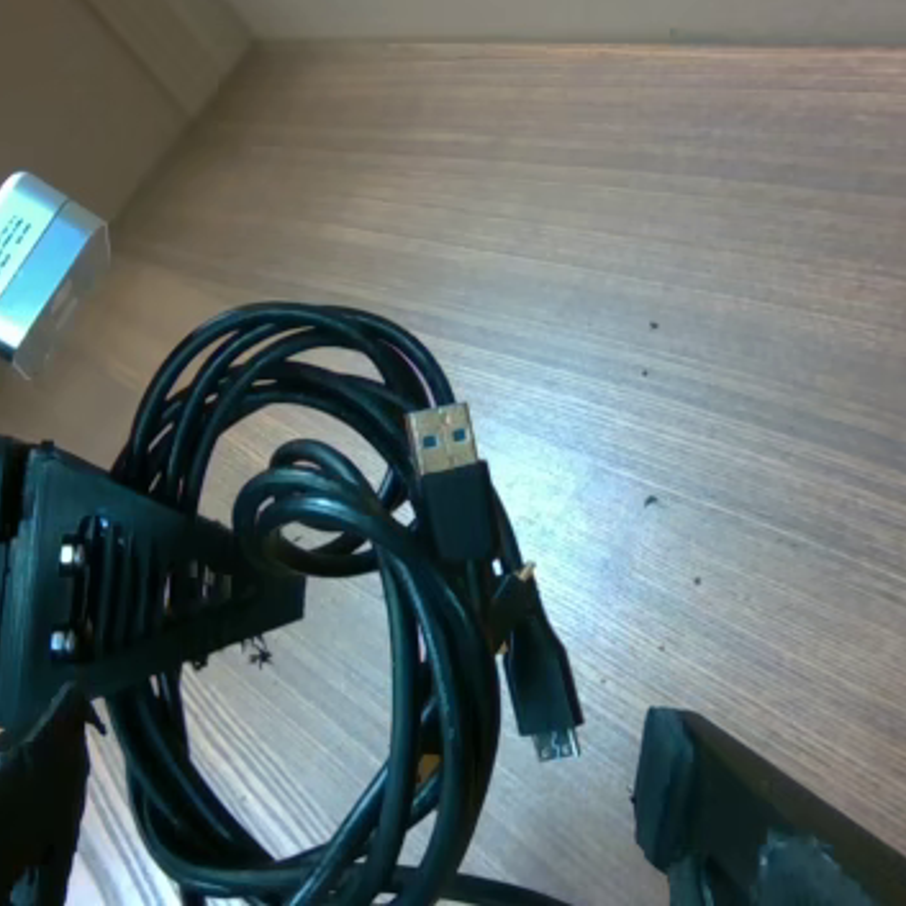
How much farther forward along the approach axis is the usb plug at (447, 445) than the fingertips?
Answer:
78 millimeters
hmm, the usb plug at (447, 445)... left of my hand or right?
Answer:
right
